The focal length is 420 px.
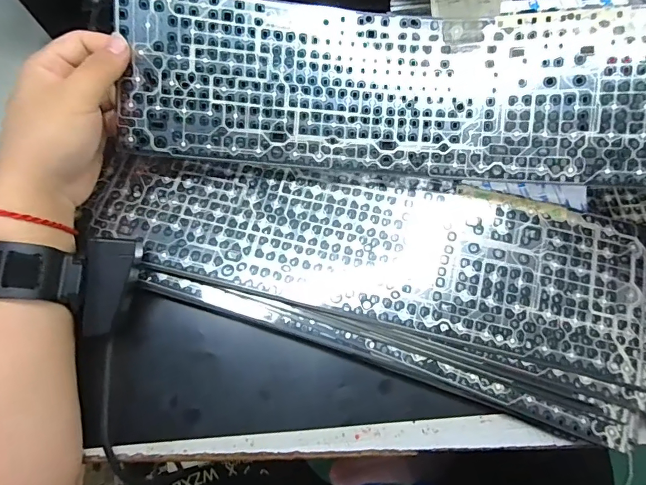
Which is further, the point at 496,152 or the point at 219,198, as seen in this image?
the point at 219,198

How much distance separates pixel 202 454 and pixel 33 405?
0.113m

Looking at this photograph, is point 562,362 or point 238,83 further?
point 238,83

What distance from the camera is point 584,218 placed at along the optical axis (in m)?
0.319

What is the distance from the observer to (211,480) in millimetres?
537

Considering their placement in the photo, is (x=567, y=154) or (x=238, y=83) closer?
(x=567, y=154)

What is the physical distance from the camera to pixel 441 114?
316 mm

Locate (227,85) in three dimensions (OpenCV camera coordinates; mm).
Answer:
(-72, -121, 330)

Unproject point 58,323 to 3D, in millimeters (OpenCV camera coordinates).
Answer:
(-181, 56, 307)

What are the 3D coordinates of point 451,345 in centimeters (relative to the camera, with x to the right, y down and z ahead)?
(9.5, 7.5, 30.5)

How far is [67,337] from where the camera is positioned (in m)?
0.315

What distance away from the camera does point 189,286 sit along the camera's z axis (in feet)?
1.112

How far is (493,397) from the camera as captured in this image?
297mm

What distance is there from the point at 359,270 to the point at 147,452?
0.201 meters

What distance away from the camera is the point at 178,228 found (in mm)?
350

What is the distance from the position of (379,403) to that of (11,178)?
296 millimetres

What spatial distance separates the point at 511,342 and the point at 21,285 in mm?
333

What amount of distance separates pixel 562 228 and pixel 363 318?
170 millimetres

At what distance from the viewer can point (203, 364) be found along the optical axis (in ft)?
1.107

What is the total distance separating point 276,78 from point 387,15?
0.099 m

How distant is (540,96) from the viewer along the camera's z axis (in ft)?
0.964
